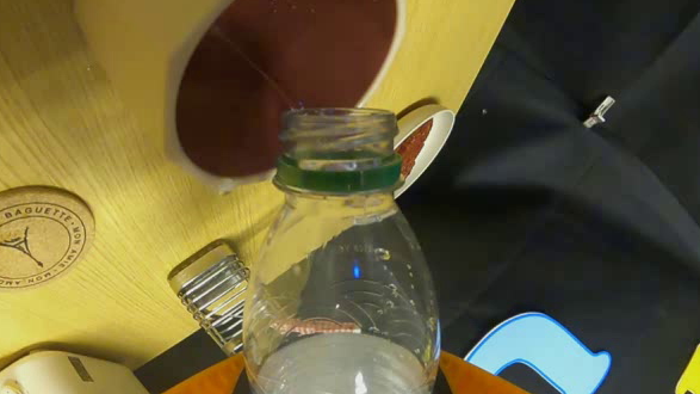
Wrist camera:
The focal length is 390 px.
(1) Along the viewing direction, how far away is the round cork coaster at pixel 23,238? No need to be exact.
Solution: approximately 16 centimetres
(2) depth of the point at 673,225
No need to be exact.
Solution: approximately 78 centimetres
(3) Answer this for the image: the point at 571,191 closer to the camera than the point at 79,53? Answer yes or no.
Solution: no
